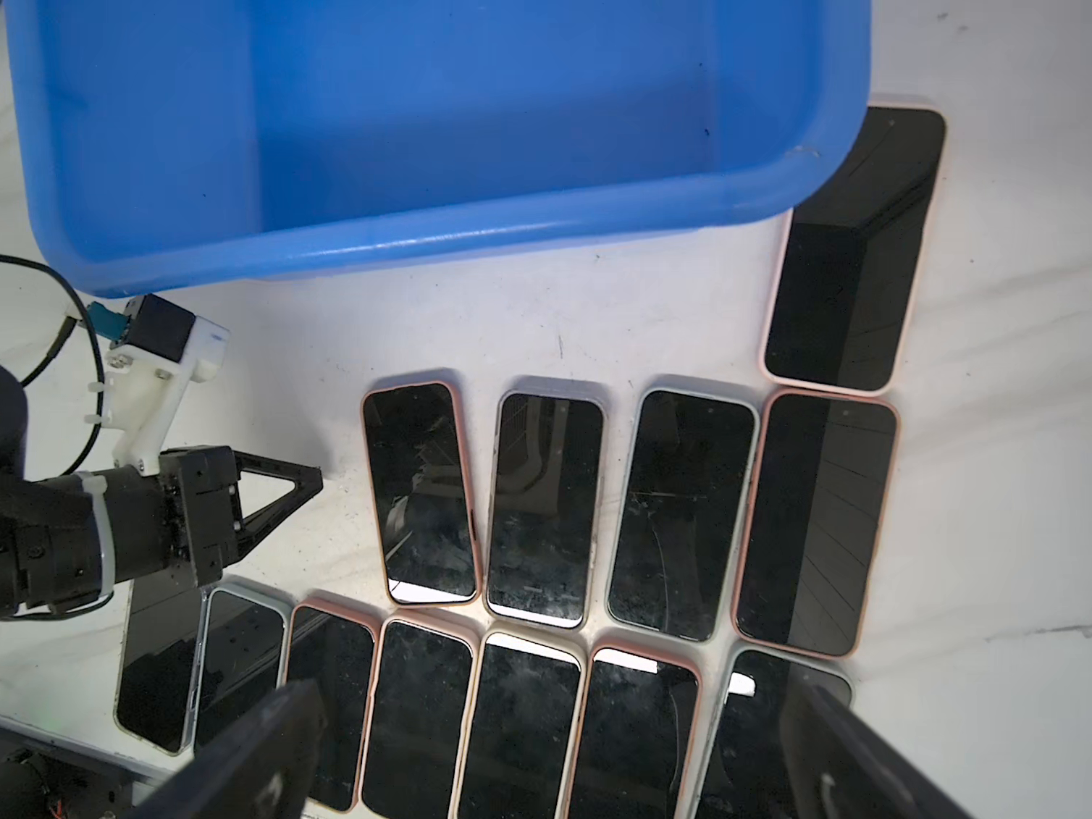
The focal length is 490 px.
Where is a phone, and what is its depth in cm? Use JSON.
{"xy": [413, 436], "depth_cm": 34.4}
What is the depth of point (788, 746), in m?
0.10
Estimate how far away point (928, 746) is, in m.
0.30
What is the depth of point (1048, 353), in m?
0.27
